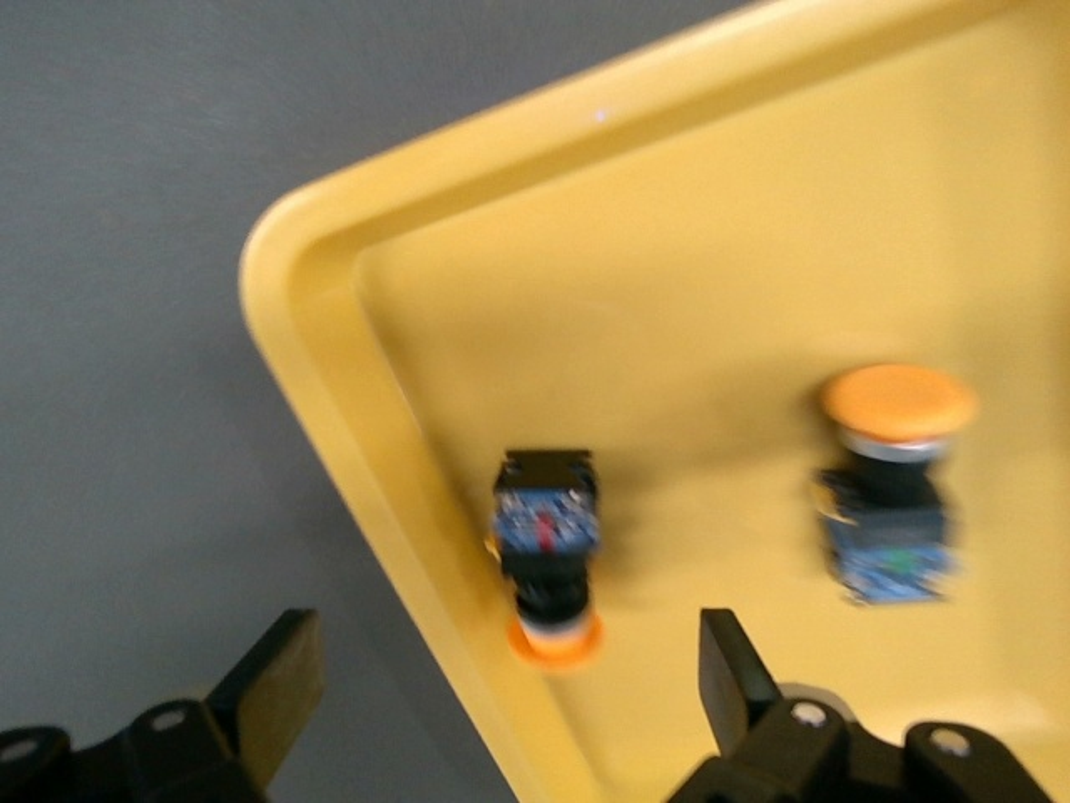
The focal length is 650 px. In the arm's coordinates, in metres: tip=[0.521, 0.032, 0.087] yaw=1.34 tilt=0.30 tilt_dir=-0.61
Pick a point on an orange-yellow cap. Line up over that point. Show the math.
Orange-yellow cap: at (890, 402)
Spot straight below the gripper: (526, 511)
Offset right in the image ≈ 0.114 m
Offset up in the image ≈ 0.041 m
Image right, in the arm's axes = (cos(yaw), sin(yaw)) = (cos(1.34), sin(1.34)) = (0.229, 0.973)
Image up, in the arm's axes = (-sin(yaw), cos(yaw)) = (-0.973, 0.229)
Move = offset right × image right + offset up × image up = 0.114 × (0.229, 0.973) + 0.041 × (-0.973, 0.229) = (-0.014, 0.120) m
Goal = tip + move = (0.521, 0.032) + (-0.014, 0.120) = (0.507, 0.152) m
Distance to move = √((-0.014)² + 0.120²) = 0.121 m
Lined up before moving (within 0.02 m)? 0.121 ≥ 0.02, so no
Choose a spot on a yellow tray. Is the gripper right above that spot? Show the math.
Yellow tray: at (626, 266)
Spot straight below the gripper: (526, 511)
Offset right in the image ≈ 0.031 m
Offset up in the image ≈ 0.078 m
Image right, in the arm's axes = (cos(yaw), sin(yaw)) = (cos(1.34), sin(1.34)) = (0.229, 0.973)
Image up, in the arm's axes = (-sin(yaw), cos(yaw)) = (-0.973, 0.229)
Move = offset right × image right + offset up × image up = 0.031 × (0.229, 0.973) + 0.078 × (-0.973, 0.229) = (-0.069, 0.048) m
Goal = tip + move = (0.521, 0.032) + (-0.069, 0.048) = (0.452, 0.080) m
Distance to move = √((-0.069)² + 0.048²) = 0.084 m
Lined up (within 0.02 m)? 0.084 ≥ 0.02, so no
